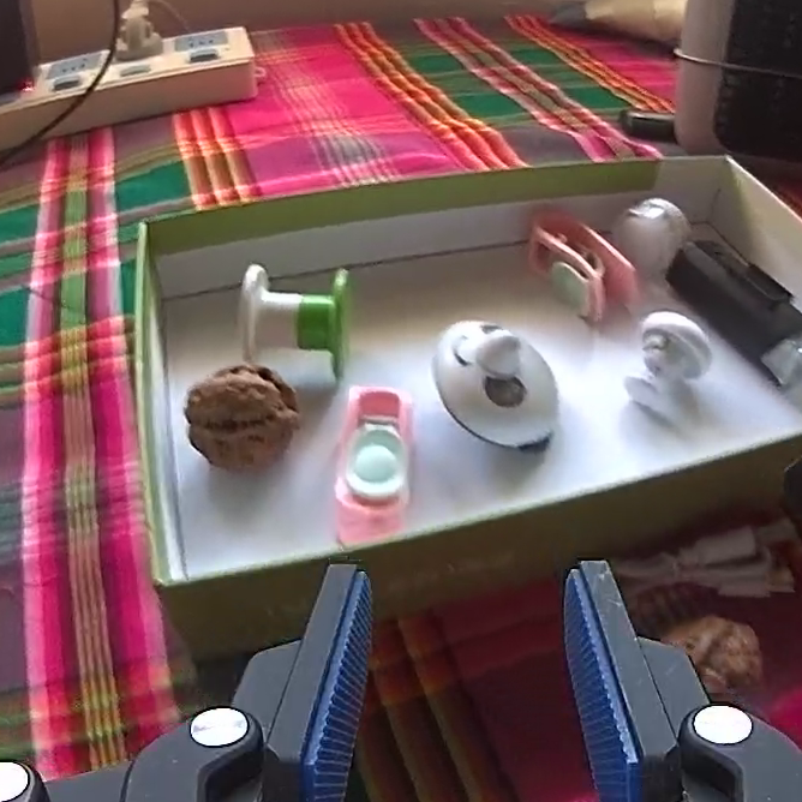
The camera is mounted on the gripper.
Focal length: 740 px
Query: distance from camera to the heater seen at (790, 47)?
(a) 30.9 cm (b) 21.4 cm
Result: (a)
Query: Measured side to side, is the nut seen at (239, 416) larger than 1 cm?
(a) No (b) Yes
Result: (b)
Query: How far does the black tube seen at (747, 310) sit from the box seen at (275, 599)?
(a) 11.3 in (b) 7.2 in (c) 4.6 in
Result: (b)
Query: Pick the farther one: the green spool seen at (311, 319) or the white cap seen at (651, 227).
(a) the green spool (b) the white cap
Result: (b)
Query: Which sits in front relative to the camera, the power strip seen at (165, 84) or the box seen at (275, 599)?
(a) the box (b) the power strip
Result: (a)
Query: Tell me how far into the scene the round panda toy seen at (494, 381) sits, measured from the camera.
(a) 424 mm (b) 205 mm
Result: (b)
